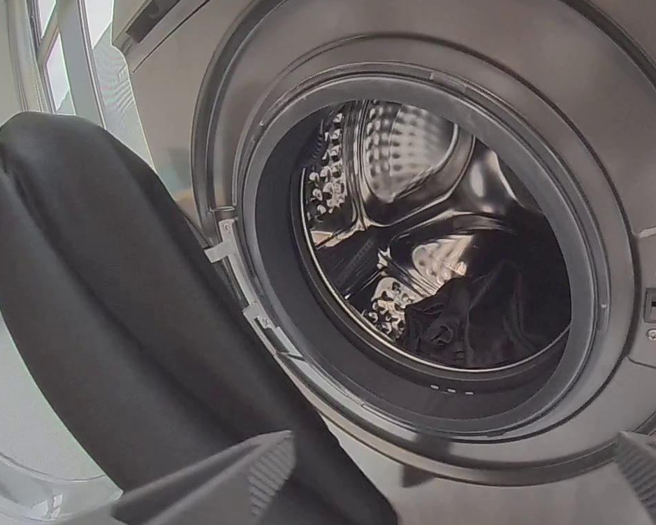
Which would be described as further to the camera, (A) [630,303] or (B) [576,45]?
(A) [630,303]

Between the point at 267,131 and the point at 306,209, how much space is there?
144 millimetres

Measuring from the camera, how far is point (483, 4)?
5.70 inches

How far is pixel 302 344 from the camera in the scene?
0.41m

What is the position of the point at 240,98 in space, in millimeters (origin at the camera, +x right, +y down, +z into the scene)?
(-77, -133, 292)

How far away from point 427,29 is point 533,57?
0.06m

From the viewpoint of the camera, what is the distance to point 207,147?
0.35m

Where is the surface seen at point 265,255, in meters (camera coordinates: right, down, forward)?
(-0.063, -0.007, 0.374)

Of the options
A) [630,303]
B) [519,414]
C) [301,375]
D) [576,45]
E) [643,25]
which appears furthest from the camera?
[301,375]

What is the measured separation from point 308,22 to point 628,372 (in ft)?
1.04

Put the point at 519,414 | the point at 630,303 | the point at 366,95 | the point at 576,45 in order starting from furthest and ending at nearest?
the point at 519,414
the point at 366,95
the point at 630,303
the point at 576,45

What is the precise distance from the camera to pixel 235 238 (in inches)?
15.37

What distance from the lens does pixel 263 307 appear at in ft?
1.37

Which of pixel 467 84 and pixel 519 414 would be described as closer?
pixel 467 84

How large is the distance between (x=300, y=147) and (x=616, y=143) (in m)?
0.26

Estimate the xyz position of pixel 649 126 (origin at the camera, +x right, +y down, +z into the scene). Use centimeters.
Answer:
(14.4, -6.5, 11.6)

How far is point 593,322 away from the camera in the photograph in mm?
178

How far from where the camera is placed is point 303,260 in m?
0.43

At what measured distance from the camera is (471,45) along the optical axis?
0.529ft

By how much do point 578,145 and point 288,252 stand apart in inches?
12.32

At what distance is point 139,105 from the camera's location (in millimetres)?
401

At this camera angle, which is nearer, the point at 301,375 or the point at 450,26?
the point at 450,26

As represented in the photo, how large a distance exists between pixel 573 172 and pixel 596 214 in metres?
0.03
